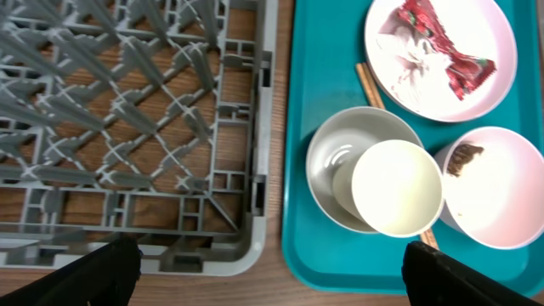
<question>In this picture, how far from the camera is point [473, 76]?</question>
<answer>Around 31.9cm</answer>
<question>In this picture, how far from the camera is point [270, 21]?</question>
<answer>Around 21.4cm</answer>
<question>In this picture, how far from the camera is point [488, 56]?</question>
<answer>Around 33.5cm</answer>
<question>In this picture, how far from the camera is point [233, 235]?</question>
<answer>Around 26.0cm</answer>
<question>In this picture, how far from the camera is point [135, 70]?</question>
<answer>Around 29.8cm</answer>
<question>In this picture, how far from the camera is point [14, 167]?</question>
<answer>Around 23.7cm</answer>
